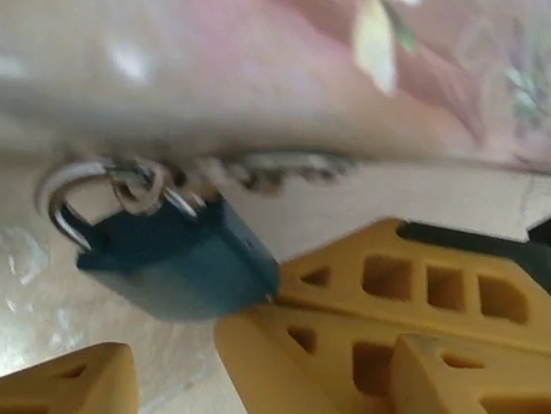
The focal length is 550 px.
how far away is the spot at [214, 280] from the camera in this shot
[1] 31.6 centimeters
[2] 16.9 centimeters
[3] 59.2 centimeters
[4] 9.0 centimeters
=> 4
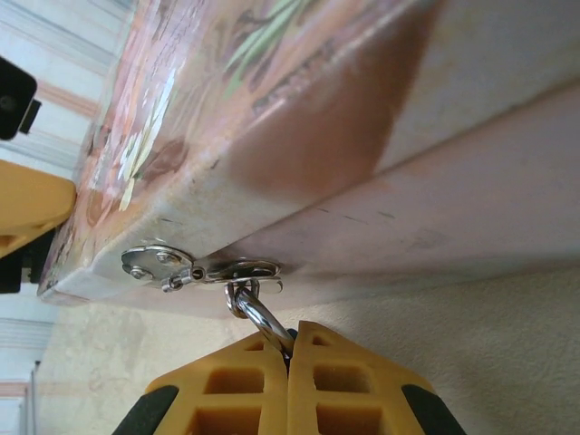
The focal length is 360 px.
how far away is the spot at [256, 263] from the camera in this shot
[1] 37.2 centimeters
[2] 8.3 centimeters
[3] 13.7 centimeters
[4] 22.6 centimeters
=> 2
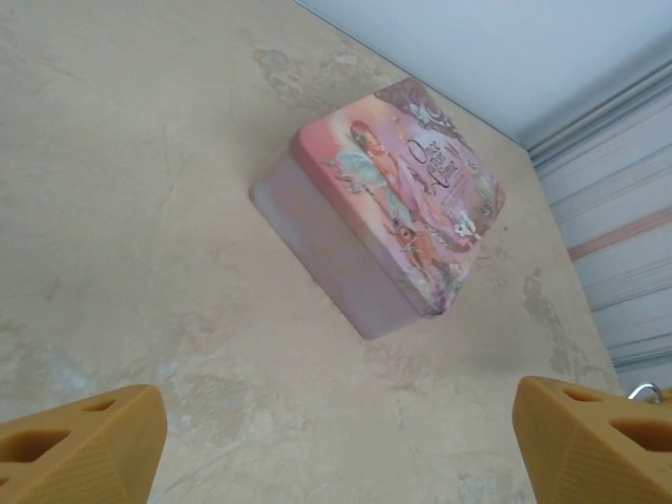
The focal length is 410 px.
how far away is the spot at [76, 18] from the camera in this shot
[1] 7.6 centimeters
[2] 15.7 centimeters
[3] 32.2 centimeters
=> 3
